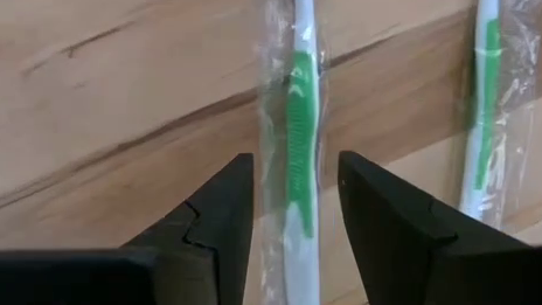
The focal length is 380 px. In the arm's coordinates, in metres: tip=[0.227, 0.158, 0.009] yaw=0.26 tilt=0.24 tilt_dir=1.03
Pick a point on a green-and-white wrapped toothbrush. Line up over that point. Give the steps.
Green-and-white wrapped toothbrush: pixel (296, 89)
Spot straight below the gripper: (290, 148)
Offset right in the image ≈ 0.002 m
Offset up in the image ≈ 0.019 m
Image right, in the arm's axes = (cos(yaw), sin(yaw)) = (cos(0.26), sin(0.26)) = (0.966, 0.257)
Image up, in the arm's axes = (-sin(yaw), cos(yaw)) = (-0.257, 0.966)
Move = offset right · image right + offset up · image up = 0.002 · (0.966, 0.257) + 0.019 · (-0.257, 0.966) = (-0.003, 0.019) m
Target = tip + move = (0.227, 0.158) + (-0.003, 0.019) = (0.224, 0.177) m
Distance to move = √((-0.003)² + 0.019²) = 0.019 m
Lined up to begin with (within 0.02 m)? 0.019 < 0.02, so yes
